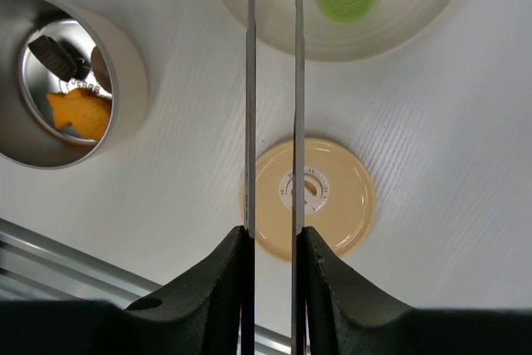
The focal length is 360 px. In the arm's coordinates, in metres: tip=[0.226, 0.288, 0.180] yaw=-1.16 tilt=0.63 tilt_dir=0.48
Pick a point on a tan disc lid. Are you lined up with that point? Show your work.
Tan disc lid: pixel (340, 200)
Going straight down, the gripper lands at: (285, 161)
Gap right in the picture ≈ 0.047 m
Gap up in the picture ≈ -0.032 m
Picture right, in the arm's axes = (cos(yaw), sin(yaw)) = (cos(-1.16), sin(-1.16)) = (0.399, -0.917)
Picture up, in the arm's axes = (-sin(yaw), cos(yaw)) = (0.917, 0.399)
Move = gap right × picture right + gap up × picture up = 0.047 × (0.399, -0.917) + (-0.032) × (0.917, 0.399) = (-0.011, -0.056) m
New position = tip + move = (0.226, 0.288) + (-0.011, -0.056) = (0.215, 0.232) m
Length of the move = √((-0.011)² + (-0.056)²) = 0.057 m
Lined up (within 0.02 m)? 0.057 ≥ 0.02, so no
